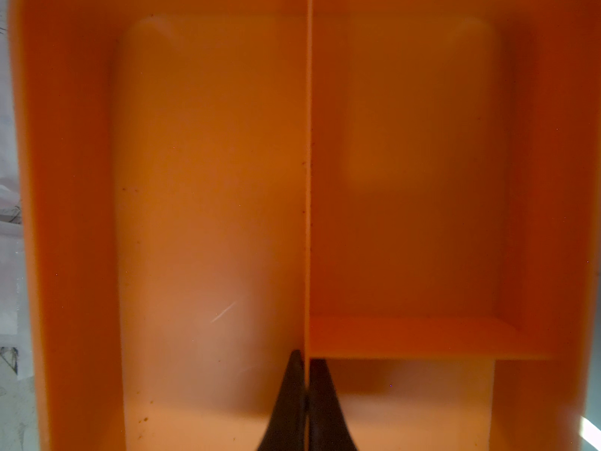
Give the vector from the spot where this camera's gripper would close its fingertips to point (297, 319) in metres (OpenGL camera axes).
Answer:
(-0.003, 0.014, -0.007)

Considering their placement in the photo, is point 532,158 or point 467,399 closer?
point 532,158

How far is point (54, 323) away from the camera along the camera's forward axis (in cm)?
7.8

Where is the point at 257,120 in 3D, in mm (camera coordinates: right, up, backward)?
(-16, 36, -94)

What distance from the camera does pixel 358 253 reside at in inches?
3.79

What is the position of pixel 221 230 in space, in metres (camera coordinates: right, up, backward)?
(-0.031, -0.002, -0.100)

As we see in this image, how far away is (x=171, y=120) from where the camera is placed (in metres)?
0.09

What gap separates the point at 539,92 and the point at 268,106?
88mm

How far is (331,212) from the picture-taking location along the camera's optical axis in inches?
3.74

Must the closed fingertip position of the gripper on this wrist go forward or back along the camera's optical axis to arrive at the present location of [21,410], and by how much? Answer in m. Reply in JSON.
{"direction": "forward", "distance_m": 0.122}

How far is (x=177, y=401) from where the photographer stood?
0.10 m

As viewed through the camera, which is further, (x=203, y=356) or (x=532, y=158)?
(x=203, y=356)

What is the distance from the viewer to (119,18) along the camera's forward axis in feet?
0.28

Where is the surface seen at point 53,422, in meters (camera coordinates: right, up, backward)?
(-0.074, -0.055, -0.078)

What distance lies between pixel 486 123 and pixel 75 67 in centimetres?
13.8

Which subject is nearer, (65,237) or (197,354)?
(65,237)

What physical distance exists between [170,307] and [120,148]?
59 mm

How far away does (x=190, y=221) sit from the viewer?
99mm

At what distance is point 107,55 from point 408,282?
0.13 meters

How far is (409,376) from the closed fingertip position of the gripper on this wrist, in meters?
0.04

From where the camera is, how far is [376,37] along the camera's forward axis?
0.281ft

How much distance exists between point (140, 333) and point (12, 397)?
0.23m

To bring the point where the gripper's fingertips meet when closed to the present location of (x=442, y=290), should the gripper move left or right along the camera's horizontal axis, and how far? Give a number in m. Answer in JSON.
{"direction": "right", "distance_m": 0.052}

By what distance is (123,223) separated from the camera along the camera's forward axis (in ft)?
0.32
